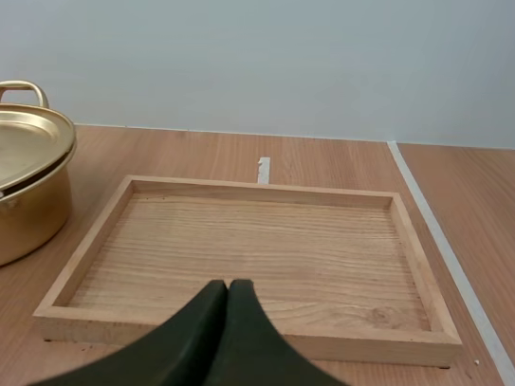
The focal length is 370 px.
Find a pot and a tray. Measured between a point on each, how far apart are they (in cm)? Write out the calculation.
Pot: at (19, 155), depth ≈ 27.9 cm
Tray: at (333, 259), depth ≈ 29.4 cm
Offset in the image plane ≈ 25.6 cm
Depth offset = 29.4 − 27.9 = 1.5 cm
Distance = √(offset in the image plane² + depth offset²) = √(25.6² + 1.5²) = 25.6 cm
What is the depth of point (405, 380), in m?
0.22
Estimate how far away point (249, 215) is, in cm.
33.3
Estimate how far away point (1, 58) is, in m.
0.44
